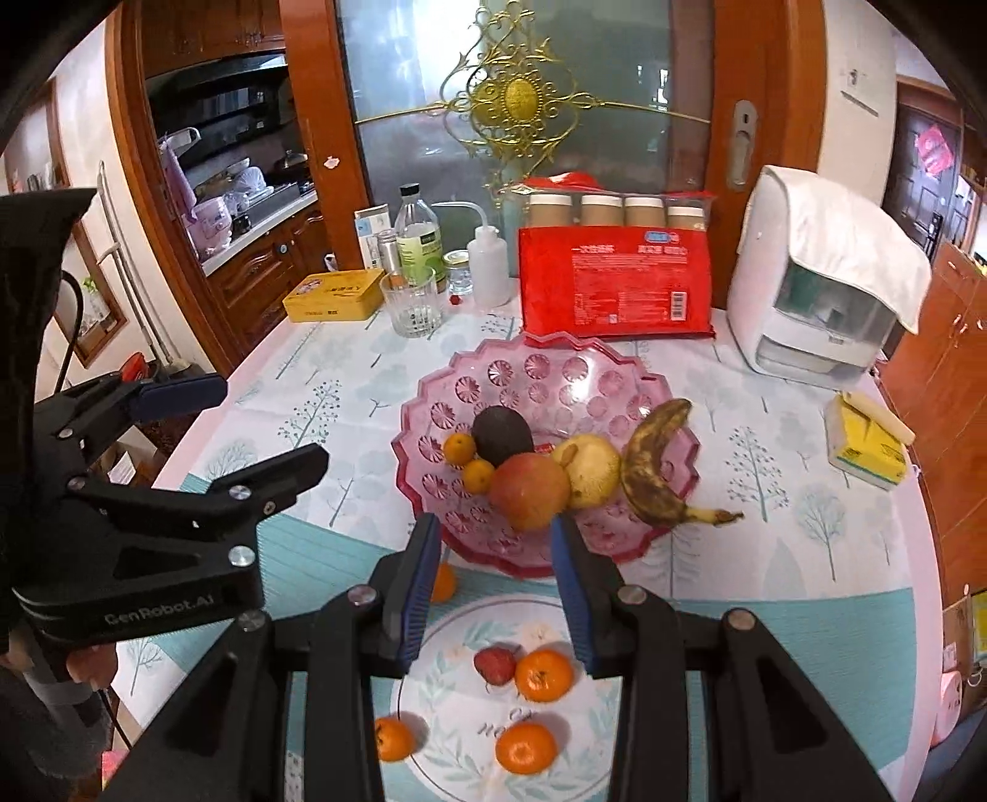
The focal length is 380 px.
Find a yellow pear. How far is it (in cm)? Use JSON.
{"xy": [588, 468], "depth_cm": 30.1}
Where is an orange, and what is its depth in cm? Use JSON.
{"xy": [543, 675], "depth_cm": 22.5}
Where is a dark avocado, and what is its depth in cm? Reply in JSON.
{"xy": [503, 435], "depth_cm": 34.7}
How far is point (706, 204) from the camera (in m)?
0.405
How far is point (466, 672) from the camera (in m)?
0.259
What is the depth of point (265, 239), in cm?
121.6
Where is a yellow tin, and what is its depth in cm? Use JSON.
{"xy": [333, 297], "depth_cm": 57.3}
